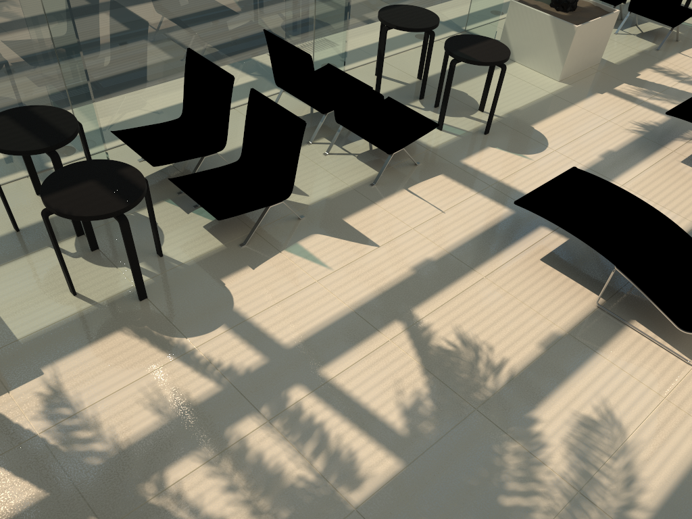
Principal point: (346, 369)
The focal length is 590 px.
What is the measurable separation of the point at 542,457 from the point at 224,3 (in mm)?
5066

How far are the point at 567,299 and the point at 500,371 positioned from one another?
1.06 meters

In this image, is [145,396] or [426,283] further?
[426,283]

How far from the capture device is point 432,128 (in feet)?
18.9

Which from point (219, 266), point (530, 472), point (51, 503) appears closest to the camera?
point (51, 503)

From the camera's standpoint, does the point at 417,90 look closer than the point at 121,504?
No

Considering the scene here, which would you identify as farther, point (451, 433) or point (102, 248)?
point (102, 248)

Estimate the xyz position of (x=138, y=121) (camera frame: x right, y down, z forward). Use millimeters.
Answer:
(-2022, -2406, 5734)

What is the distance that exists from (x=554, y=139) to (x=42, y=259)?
5316 millimetres

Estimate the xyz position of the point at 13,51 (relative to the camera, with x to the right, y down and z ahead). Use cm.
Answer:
(-262, -251, 465)

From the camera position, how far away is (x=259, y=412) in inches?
152

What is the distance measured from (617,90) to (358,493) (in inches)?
264

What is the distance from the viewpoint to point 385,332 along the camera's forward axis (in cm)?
440

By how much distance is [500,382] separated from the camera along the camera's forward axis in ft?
13.7

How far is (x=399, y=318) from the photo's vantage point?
4504 mm

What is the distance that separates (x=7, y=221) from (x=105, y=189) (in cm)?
149

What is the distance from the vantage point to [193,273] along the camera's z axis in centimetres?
466

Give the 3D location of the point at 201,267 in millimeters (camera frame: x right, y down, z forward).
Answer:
(-1157, -808, 4703)

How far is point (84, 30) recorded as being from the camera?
4914 mm

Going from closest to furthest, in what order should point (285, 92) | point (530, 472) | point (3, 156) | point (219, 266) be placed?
1. point (530, 472)
2. point (219, 266)
3. point (3, 156)
4. point (285, 92)

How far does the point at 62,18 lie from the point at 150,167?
1368mm

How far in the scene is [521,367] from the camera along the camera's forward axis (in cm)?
427

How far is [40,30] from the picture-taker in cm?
469
